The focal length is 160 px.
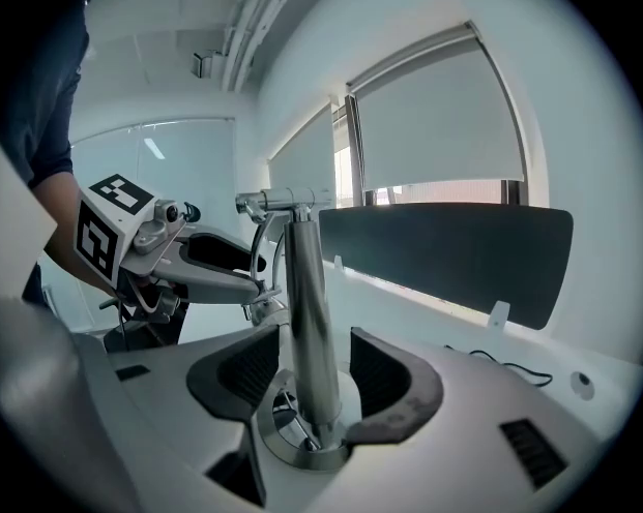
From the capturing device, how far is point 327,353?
0.093 meters

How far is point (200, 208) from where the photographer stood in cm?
145.2

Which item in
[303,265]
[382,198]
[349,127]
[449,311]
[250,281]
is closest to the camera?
[303,265]

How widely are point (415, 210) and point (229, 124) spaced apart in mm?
2249

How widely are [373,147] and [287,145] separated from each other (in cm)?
96.6

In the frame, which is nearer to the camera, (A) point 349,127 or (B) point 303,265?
(B) point 303,265

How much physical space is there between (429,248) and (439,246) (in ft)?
0.090

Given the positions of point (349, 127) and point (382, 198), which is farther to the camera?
point (382, 198)

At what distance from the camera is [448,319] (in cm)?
29.7

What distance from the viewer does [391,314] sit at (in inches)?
14.05

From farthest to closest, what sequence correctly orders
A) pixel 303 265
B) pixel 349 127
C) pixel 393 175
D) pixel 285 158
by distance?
pixel 285 158
pixel 349 127
pixel 393 175
pixel 303 265

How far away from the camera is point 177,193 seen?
4.183ft

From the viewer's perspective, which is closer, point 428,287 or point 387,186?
point 428,287

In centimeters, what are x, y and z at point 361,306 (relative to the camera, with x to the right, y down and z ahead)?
(11.0, 13.7, 40.8)

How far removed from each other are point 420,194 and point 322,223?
2.148ft

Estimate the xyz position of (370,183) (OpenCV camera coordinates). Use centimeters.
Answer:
(25.7, -38.1, 75.7)

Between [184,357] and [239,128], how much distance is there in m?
2.326

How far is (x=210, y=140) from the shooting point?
4.331ft

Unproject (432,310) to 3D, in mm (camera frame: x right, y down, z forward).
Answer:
(284, 140, 344)

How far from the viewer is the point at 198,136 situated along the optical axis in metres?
1.226

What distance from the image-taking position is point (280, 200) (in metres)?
0.101

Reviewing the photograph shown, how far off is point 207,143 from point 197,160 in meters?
0.246

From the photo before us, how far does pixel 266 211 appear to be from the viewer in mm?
99
